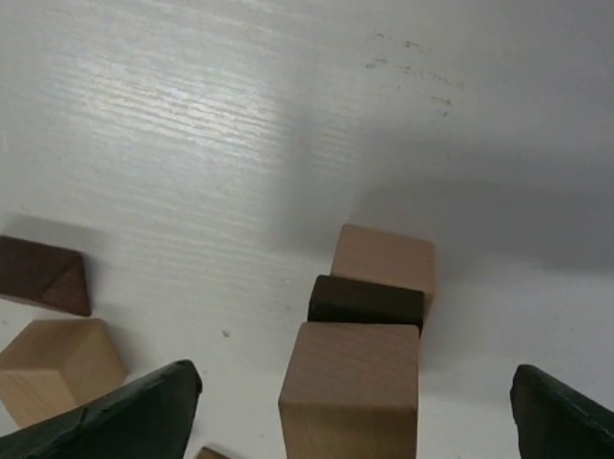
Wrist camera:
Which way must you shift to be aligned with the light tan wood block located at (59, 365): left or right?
left
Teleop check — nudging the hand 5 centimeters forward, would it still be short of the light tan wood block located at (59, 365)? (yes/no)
no
